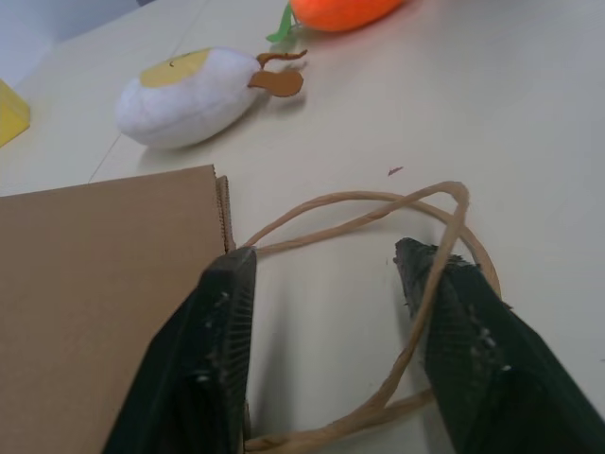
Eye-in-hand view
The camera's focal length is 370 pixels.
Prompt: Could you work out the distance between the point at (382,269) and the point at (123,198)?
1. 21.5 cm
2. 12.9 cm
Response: 2. 12.9 cm

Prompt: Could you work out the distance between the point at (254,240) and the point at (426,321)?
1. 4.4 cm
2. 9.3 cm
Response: 2. 9.3 cm

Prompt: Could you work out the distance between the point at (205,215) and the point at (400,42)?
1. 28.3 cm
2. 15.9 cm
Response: 2. 15.9 cm

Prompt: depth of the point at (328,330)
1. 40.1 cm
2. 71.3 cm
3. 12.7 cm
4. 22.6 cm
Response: 3. 12.7 cm

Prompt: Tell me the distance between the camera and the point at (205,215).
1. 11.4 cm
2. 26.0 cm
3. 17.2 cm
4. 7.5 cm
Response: 3. 17.2 cm

